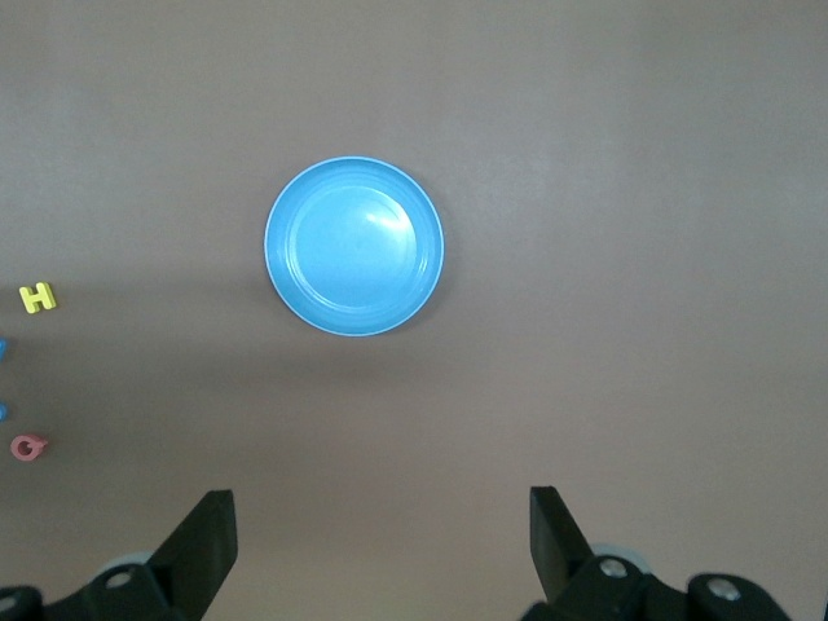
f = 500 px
Q: What's the camera depth reading for the blue plate?
A: 57.0 centimetres.
Q: width of the blue plate?
A: 19.8 centimetres.
